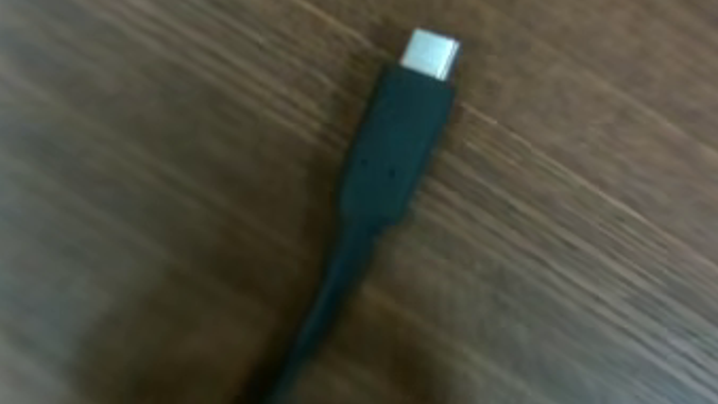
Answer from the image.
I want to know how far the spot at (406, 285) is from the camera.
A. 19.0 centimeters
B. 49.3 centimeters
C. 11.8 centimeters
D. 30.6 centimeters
C.
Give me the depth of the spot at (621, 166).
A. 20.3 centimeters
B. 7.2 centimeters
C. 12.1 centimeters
C.
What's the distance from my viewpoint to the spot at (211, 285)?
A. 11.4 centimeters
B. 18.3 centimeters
A.
